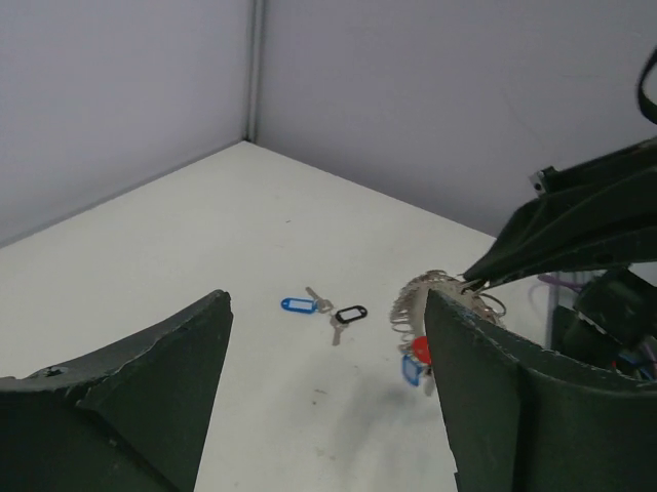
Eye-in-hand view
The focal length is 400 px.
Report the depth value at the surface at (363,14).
74 cm
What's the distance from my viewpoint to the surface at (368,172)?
90 cm
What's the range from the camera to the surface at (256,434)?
39 cm
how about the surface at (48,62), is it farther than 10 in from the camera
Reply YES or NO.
YES
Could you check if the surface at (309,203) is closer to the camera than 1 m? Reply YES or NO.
YES
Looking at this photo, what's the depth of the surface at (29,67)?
51 cm
